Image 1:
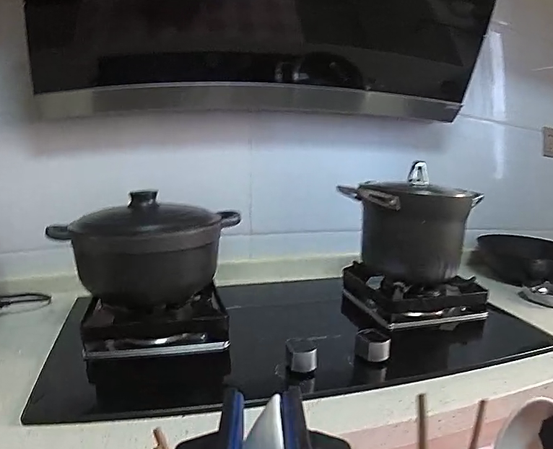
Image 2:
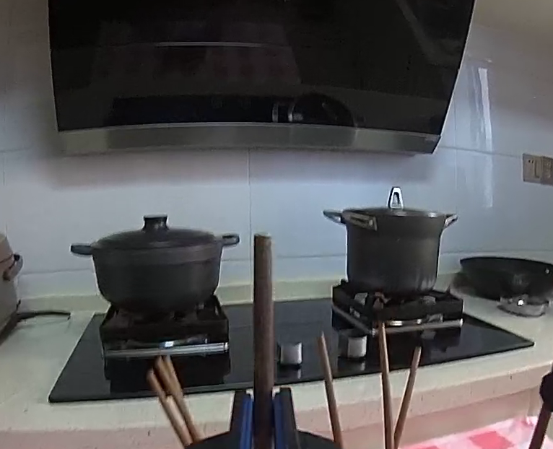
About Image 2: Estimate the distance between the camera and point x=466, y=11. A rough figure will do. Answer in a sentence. Seen from the camera, point x=466, y=11 lies at a depth of 89 centimeters.
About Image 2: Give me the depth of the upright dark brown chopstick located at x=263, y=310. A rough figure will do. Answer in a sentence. Measured from the camera, the upright dark brown chopstick located at x=263, y=310 is 12 centimeters away.
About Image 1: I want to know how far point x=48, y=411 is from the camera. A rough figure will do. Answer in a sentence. The camera depth at point x=48, y=411 is 43 centimeters.
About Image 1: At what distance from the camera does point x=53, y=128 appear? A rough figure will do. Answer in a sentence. The distance from the camera to point x=53, y=128 is 85 centimeters.
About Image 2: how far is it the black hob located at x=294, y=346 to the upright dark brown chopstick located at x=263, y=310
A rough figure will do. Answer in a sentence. The distance separating the black hob located at x=294, y=346 and the upright dark brown chopstick located at x=263, y=310 is roughly 52 centimeters.
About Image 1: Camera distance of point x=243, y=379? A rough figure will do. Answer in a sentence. In camera coordinates, point x=243, y=379 has a depth of 53 centimeters.
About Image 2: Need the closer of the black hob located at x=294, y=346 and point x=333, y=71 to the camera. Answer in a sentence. Weighing the black hob located at x=294, y=346 against point x=333, y=71 for camera distance, the nearer is the black hob located at x=294, y=346.
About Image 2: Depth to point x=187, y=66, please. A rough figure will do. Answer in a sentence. Point x=187, y=66 has a depth from the camera of 86 centimeters.
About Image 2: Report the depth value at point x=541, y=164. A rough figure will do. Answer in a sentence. Relative to the camera, point x=541, y=164 sits at a depth of 132 centimeters.
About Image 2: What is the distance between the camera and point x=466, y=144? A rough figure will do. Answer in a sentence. Relative to the camera, point x=466, y=144 sits at a depth of 124 centimeters.
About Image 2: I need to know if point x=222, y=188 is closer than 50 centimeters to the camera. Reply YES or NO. NO
